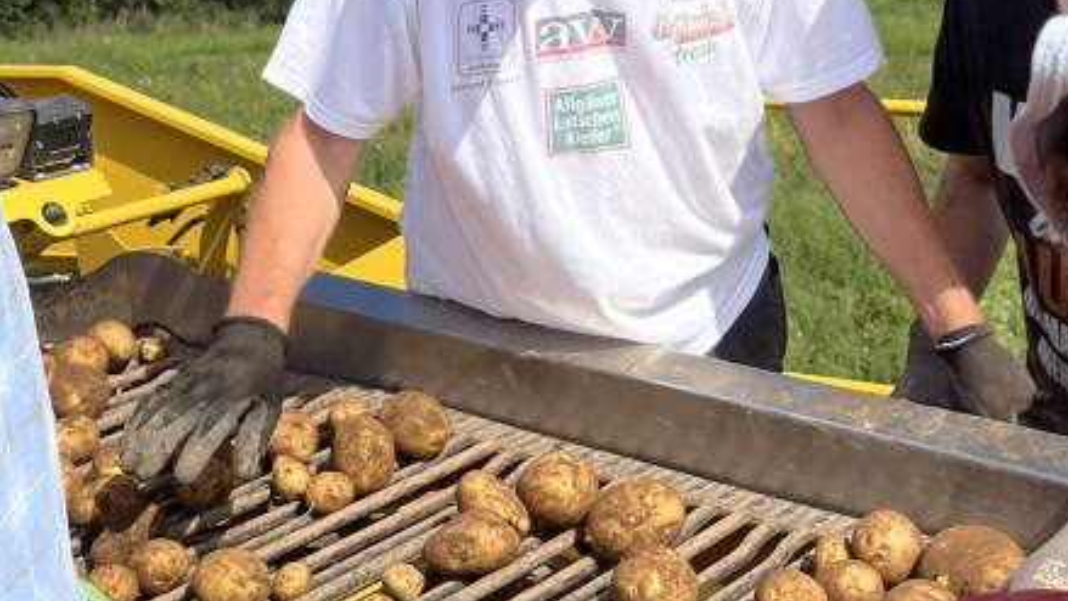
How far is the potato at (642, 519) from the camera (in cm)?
232.8
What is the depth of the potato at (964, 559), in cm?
215.0
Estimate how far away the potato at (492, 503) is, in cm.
245.7
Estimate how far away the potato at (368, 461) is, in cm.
262.3
